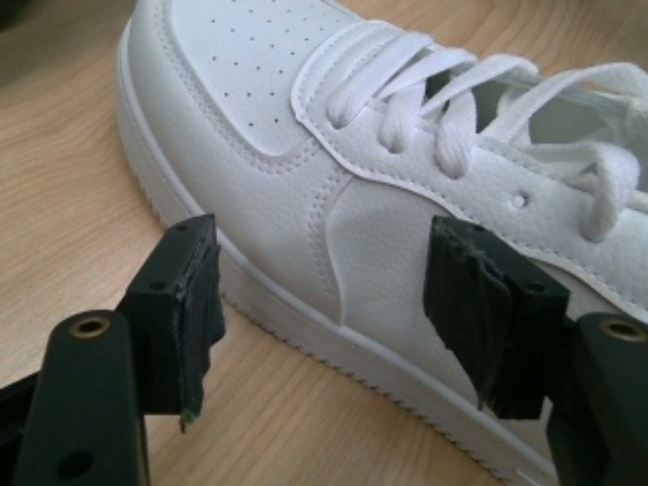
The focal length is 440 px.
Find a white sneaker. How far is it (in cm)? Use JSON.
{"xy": [290, 136], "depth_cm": 12.3}
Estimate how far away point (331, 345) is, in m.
0.14
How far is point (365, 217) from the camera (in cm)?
11.8
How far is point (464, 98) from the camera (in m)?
0.12
